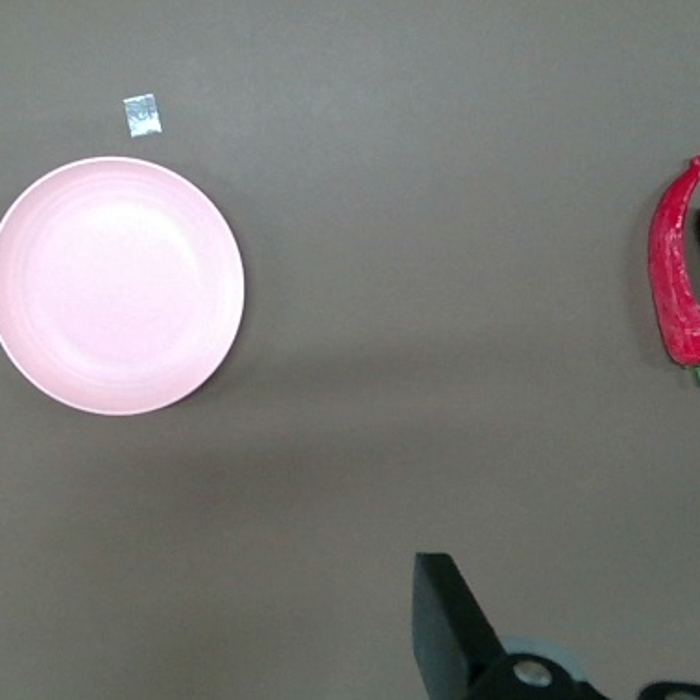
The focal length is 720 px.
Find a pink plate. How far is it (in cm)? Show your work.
Pixel: (115, 279)
Endpoints: (115, 157), (115, 414)
Apparent size = 414 − 157 = 257 px
Physical size ≈ 19.7 cm
Distance = focal length × physical size / apparent size = 720 × 19.7 / 257 = 55.2 cm
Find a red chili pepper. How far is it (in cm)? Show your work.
Pixel: (689, 337)
Endpoints: (677, 178), (683, 367)
Apparent size = √((683 − 677)² + (367 − 178)²) = 189 px
Physical size ≈ 14.4 cm
Distance = focal length × physical size / apparent size = 720 × 14.4 / 189 = 54.9 cm
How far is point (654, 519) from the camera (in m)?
0.576
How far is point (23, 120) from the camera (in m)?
0.556
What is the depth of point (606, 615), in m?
0.585
